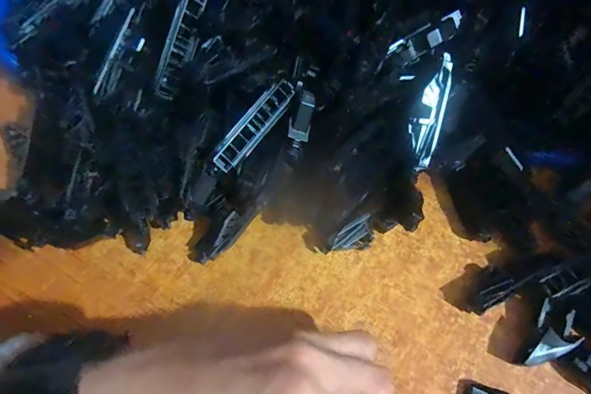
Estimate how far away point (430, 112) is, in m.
0.26
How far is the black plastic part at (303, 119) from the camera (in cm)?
25.8
